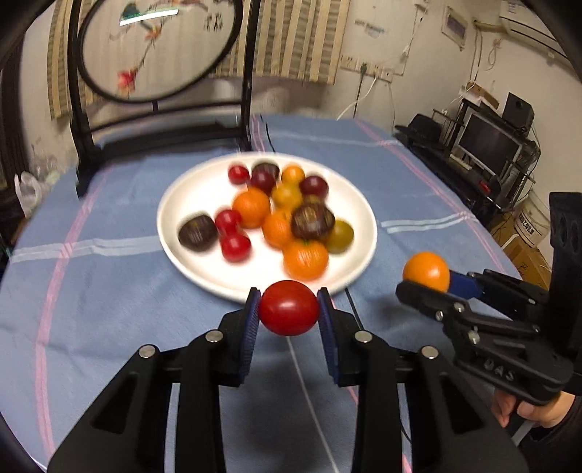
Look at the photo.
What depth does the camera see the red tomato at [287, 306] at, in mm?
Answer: It's about 105 mm away.
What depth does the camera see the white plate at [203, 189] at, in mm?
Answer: It's about 291 mm away.
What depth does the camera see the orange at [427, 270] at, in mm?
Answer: It's about 131 mm away.
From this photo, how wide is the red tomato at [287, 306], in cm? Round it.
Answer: Probably around 3 cm.
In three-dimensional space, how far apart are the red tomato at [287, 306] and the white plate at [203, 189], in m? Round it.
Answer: Estimated: 0.24 m.
